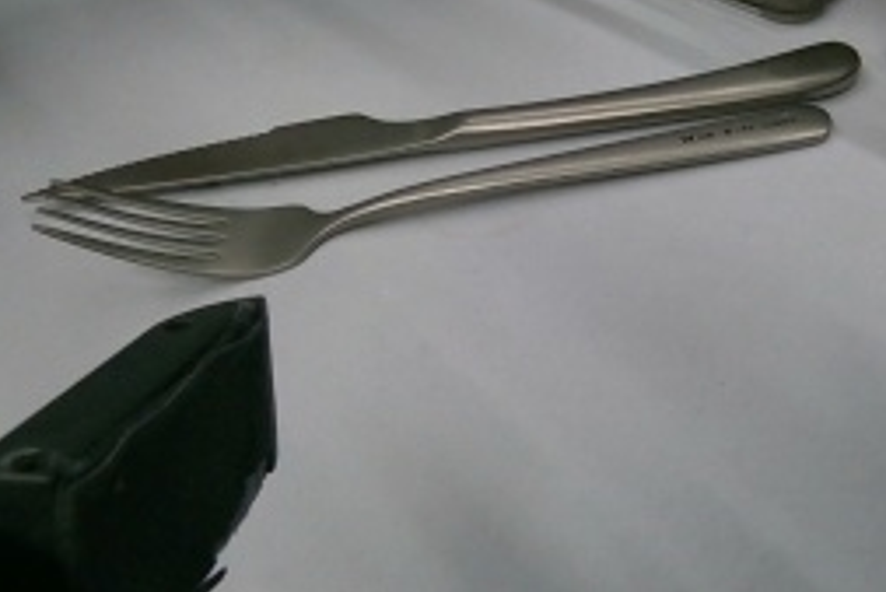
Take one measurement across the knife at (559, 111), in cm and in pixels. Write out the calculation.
Physical size ≈ 21.5 cm
Edge pixels: (86, 182), (855, 67)
Size in the image = √((855 − 86)² + (182 − 67)²) = 778 px
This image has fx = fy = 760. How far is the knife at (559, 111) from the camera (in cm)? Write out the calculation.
Depth = focal length × physical size / size in the image = 760 × 21.5 / 778 = 21.0 cm
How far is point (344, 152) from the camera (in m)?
0.209
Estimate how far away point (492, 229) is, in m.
0.187
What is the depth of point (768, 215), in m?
0.175
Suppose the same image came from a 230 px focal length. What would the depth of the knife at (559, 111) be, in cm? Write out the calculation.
Depth = focal length × physical size / size in the image = 230 × 21.5 / 778 = 6.4 cm
